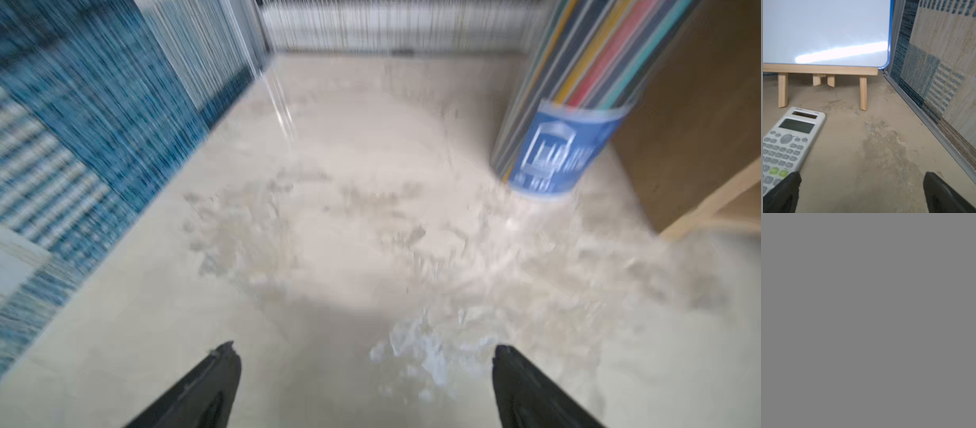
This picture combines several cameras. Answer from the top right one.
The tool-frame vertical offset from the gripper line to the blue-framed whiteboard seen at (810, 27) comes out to 102 mm up.
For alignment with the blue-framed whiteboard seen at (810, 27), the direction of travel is left.
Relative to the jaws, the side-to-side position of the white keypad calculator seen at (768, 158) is 138 mm left.
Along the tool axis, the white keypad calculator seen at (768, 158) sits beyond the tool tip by 76 mm.
